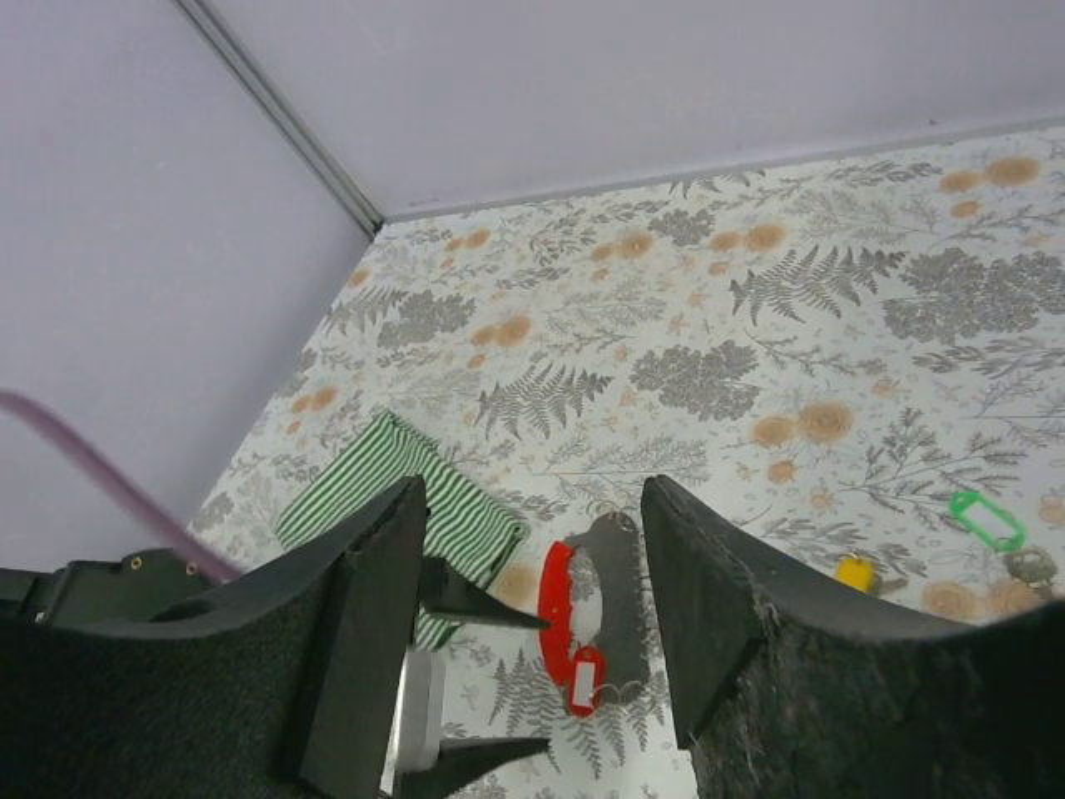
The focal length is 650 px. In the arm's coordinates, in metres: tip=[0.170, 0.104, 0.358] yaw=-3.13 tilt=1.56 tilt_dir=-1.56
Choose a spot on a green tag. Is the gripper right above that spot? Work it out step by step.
Green tag: pixel (985, 520)
Going straight down, the gripper lands at: (798, 765)
Error right in the image: about 0.153 m
Error up in the image: about 0.132 m
Image right, in the arm's axes = (cos(yaw), sin(yaw)) = (cos(-3.13), sin(-3.13)) = (-1.000, -0.012)
Image up, in the arm's axes = (-sin(yaw), cos(yaw)) = (0.012, -1.000)
Move = error right * image right + error up * image up = 0.153 * (-1.000, -0.012) + 0.132 * (0.012, -1.000) = (-0.151, -0.134) m
Target = tip + move = (0.170, 0.104) + (-0.151, -0.134) = (0.019, -0.030) m
Distance to move = sqrt((-0.151)^2 + (-0.134)^2) = 0.202 m
Lined up (within 0.02 m)? 0.202 >= 0.02, so no
